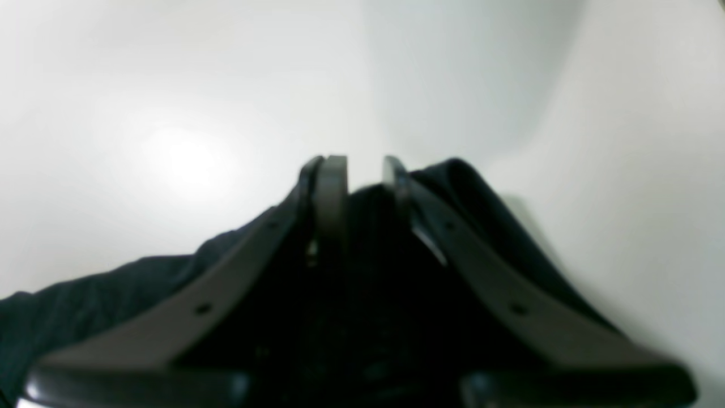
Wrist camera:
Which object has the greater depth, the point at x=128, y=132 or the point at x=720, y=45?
The point at x=128, y=132 sits farther back.

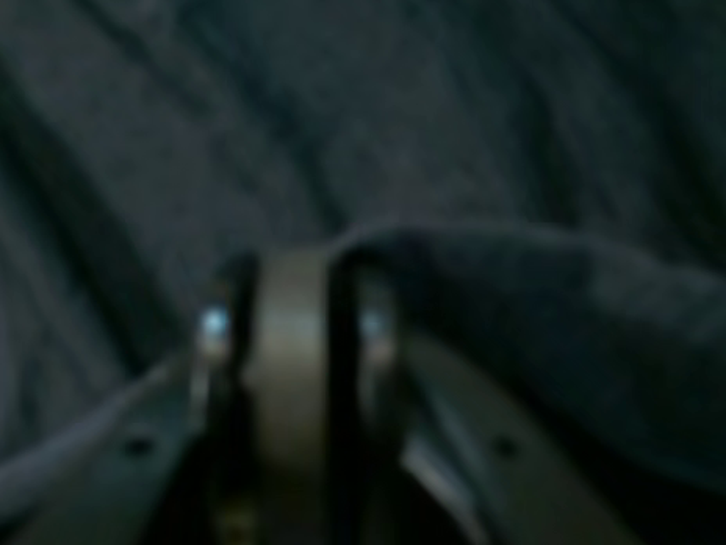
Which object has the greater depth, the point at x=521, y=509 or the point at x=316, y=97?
The point at x=316, y=97 sits farther back.

